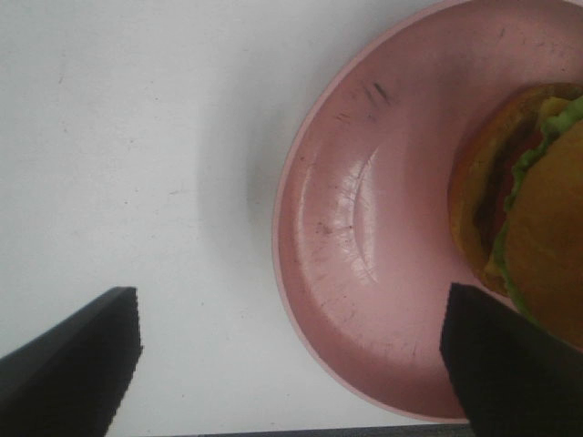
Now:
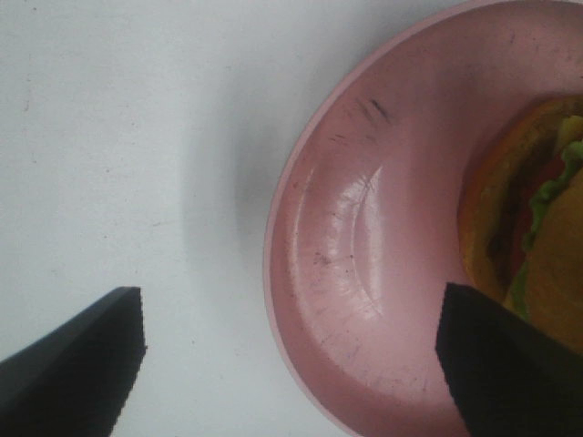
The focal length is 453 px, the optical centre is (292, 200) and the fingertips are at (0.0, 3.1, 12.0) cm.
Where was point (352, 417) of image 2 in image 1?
[350, 375]
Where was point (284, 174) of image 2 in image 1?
[293, 148]
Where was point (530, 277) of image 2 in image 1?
[510, 234]
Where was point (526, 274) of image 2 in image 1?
[506, 232]
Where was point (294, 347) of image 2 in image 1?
[298, 308]
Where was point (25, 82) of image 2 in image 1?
[60, 57]
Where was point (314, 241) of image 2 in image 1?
[317, 211]
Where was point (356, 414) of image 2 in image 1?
[353, 373]
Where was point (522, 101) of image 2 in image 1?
[509, 89]
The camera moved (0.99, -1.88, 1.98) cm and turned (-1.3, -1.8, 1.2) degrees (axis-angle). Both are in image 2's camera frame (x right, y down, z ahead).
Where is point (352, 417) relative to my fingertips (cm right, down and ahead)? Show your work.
Match in image 1: (350, 375)
Lens distortion: small
Without the rotation = (350, 375) rotated by (1.3, 1.8, -1.2) degrees = (368, 363)
Parallax in y = 363 - 417 = -54 px
Pixels from centre = 363 - 200 = 163 px
Depth = (focal length * move down - pixels from centre * move ahead) / parallax = (453 * (-1.88) - 163 * 1.98) / (-54) = (-851.64 - 322.74) / (-54) = -1174.38 / (-54) = 21.7 cm
Right of the camera = (x - centre x) * depth / focal length = (352 - 292) * 21.7 / 453 = 2.9 cm
Down from the camera = (y - centre y) * depth / focal length = (417 - 200) * 21.7 / 453 = 10.4 cm
Offset = (right, down, depth) - fingertips = (2.9, 10.4, 21.7) - (0.0, 3.1, 12.0) = (2.9, 7.3, 9.7) cm
Between the fingers? no
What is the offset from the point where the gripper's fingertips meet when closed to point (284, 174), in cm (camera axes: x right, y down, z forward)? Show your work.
Match in image 1: (293, 148)
Lens distortion: small
Without the rotation = (293, 148) rotated by (1.3, 1.8, -1.2) degrees = (306, 137)
Parallax in y = 137 - 174 = -37 px
Pixels from centre = 137 - 200 = -63 px
Depth = (focal length * move down - pixels from centre * move ahead) / parallax = (453 * (-1.88) - (-63) * 1.98) / (-37) = (-851.64 - (-124.74)) / (-37) = -726.9 / (-37) = 19.6 cm
Right of the camera = (x - centre x) * depth / focal length = (284 - 292) * 19.6 / 453 = -0.3 cm
Down from the camera = (y - centre y) * depth / focal length = (174 - 200) * 19.6 / 453 = -1.1 cm
Offset = (right, down, depth) - fingertips = (-0.3, -1.1, 19.6) - (0.0, 3.1, 12.0) = (-0.3, -4.2, 7.6) cm
Between the fingers? no
